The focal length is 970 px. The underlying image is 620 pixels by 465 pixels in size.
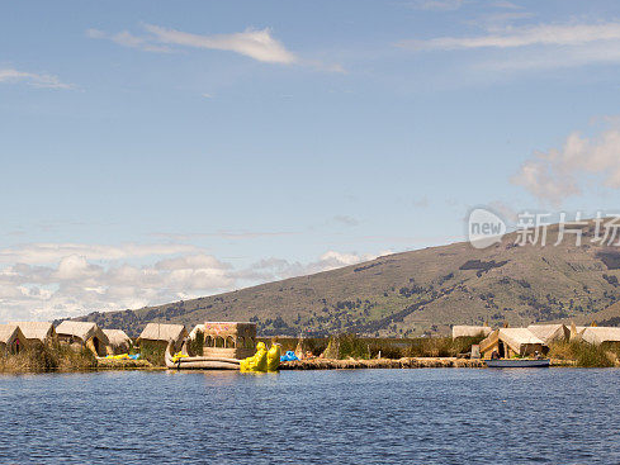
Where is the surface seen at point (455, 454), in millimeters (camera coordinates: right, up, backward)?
(5959, -9111, -40339)

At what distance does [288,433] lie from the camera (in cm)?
4637

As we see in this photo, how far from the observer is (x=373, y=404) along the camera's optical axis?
62.3 m

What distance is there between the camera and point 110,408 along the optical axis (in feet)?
186

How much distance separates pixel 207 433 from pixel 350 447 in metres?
7.70

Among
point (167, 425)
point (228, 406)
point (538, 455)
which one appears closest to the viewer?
point (538, 455)

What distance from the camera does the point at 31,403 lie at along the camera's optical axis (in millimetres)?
58524

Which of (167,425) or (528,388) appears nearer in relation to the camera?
(167,425)

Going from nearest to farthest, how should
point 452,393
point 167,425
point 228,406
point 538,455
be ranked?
1. point 538,455
2. point 167,425
3. point 228,406
4. point 452,393

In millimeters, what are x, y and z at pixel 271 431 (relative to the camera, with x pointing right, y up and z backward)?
(-1860, -9690, -47186)

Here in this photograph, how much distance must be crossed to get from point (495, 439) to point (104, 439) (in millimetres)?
17888

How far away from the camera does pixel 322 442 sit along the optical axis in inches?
1705

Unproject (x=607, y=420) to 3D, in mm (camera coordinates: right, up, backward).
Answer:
(16202, -10240, -54190)

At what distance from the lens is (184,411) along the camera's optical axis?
56.0m

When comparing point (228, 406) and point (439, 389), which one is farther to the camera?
point (439, 389)

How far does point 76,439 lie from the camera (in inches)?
1692

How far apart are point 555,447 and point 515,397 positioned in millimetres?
27748

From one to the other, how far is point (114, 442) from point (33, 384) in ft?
114

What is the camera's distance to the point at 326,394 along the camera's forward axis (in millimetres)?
69555

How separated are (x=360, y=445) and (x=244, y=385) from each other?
116ft

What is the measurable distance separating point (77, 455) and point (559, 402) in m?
37.8

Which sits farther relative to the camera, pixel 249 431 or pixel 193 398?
pixel 193 398

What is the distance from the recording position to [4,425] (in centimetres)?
4728
